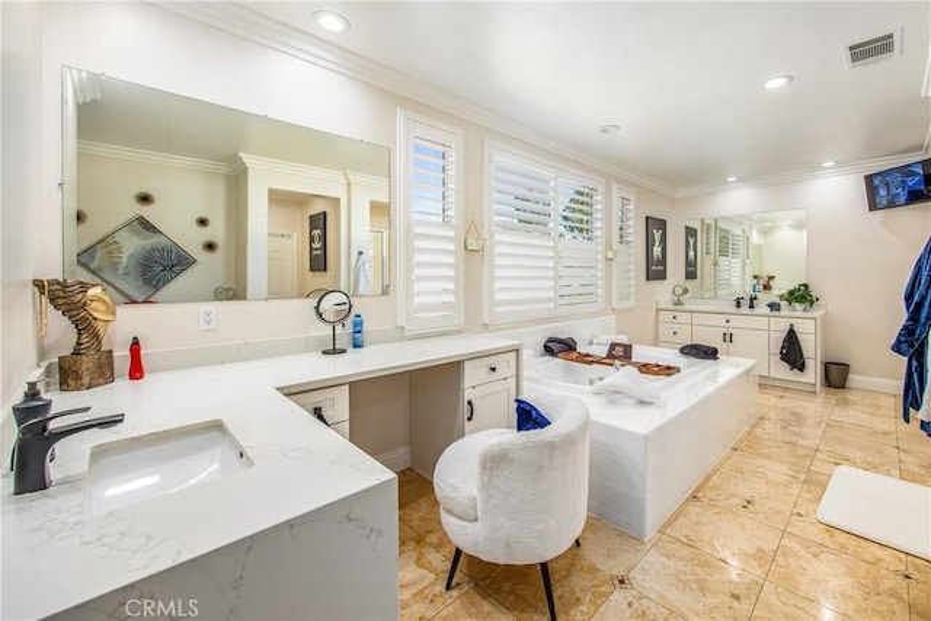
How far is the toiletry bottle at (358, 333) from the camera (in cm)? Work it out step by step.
Endpoints: (357, 312), (357, 348)
True size ≈ 20.7 cm
Size in pixels = 348 - 312 = 36 px
Focal length ≈ 400 px
Depth = focal length · true size / size in pixels = 400 · 20.7 / 36 = 230.0 cm
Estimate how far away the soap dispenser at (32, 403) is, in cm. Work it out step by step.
Endpoints: (13, 417), (52, 400)
True size ≈ 8.6 cm
Size in pixels = √((52 - 13)² + (417 - 400)²) = 43 px
Depth = focal length · true size / size in pixels = 400 · 8.6 / 43 = 80.0 cm
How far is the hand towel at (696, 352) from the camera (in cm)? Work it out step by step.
Endpoints: (679, 348), (718, 354)
True size ≈ 36.3 cm
Size in pixels = √((718 - 679)² + (354 - 348)²) = 39 px
Depth = focal length · true size / size in pixels = 400 · 36.3 / 39 = 372.3 cm
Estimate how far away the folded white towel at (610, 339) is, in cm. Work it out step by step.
Endpoints: (591, 339), (628, 339)
True size ≈ 37.1 cm
Size in pixels = 628 - 591 = 37 px
Depth = focal length · true size / size in pixels = 400 · 37.1 / 37 = 401.1 cm
